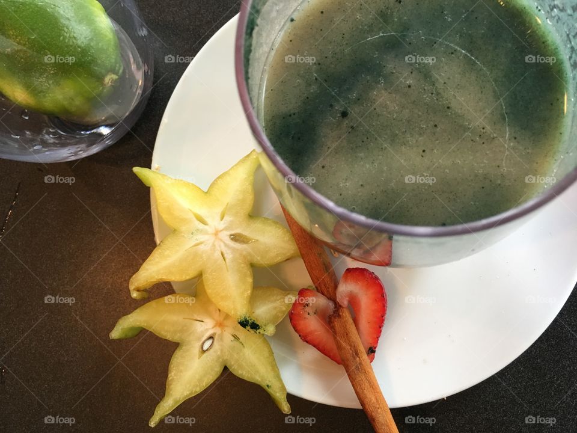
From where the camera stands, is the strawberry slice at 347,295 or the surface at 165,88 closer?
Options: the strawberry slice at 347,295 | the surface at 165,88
the strawberry slice at 347,295
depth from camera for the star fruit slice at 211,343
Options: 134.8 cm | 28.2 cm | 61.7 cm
28.2 cm
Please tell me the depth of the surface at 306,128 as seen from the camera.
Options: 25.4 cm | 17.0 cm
25.4 cm
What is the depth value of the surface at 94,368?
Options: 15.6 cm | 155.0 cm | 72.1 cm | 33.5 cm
33.5 cm
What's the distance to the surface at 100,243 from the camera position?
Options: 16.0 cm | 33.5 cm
33.5 cm
